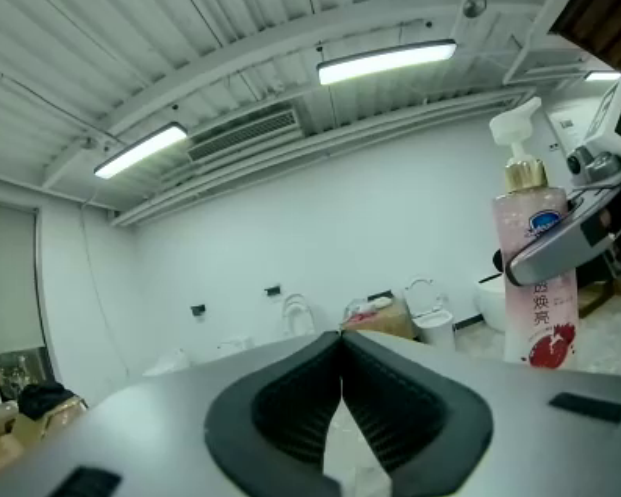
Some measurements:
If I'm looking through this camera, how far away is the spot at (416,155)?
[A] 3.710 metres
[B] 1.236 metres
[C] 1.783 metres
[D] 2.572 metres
[D] 2.572 metres
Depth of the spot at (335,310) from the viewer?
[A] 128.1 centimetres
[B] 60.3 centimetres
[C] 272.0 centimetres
[C] 272.0 centimetres
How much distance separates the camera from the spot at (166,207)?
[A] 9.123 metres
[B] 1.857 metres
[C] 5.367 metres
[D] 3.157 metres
[D] 3.157 metres
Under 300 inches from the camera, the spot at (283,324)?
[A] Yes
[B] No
[A] Yes
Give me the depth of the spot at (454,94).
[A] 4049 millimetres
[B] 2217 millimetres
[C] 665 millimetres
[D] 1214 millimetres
[B] 2217 millimetres
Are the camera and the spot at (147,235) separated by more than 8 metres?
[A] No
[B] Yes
[A] No
